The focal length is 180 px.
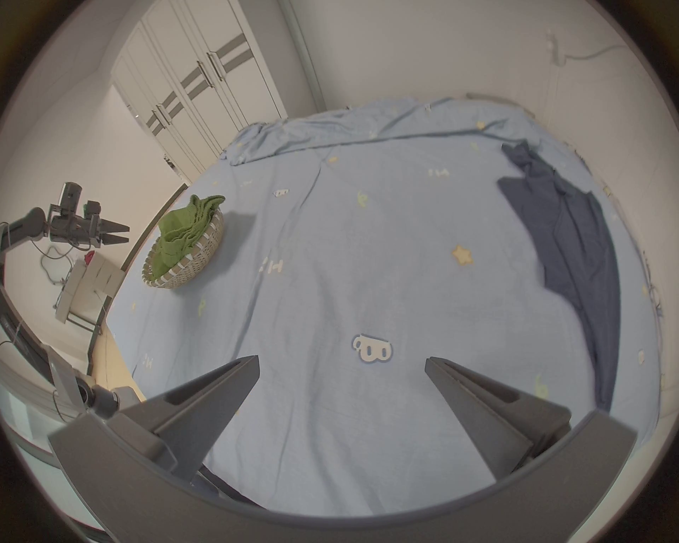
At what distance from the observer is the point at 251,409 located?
207mm

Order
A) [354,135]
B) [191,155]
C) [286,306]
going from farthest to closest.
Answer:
[191,155]
[354,135]
[286,306]

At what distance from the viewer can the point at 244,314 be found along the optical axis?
0.960 ft

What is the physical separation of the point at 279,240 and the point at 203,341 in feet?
0.819

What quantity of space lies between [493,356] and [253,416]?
0.333 metres

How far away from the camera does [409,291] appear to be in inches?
9.82

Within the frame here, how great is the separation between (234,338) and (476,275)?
39.9cm

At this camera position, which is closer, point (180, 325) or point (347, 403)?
point (347, 403)

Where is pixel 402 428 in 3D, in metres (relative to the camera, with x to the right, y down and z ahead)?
(0.073, 0.180, 0.163)

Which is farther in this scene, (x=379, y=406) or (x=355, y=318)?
(x=355, y=318)

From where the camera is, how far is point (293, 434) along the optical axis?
0.597 ft

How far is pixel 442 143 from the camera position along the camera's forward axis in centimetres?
43.9

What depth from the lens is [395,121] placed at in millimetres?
495

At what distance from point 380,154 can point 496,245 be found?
1.286 ft

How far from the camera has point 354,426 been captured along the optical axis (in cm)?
17.7

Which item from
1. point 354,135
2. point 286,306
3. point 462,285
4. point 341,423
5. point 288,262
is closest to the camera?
point 341,423

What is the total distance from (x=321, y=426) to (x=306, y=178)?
0.541m

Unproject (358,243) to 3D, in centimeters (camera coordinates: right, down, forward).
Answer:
(3.4, -4.9, 31.4)

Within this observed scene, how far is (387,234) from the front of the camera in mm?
310

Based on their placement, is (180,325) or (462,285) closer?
(462,285)

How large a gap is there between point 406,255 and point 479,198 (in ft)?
0.727

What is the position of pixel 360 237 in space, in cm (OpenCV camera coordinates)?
(3.7, -6.0, 32.0)

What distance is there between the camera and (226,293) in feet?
1.077
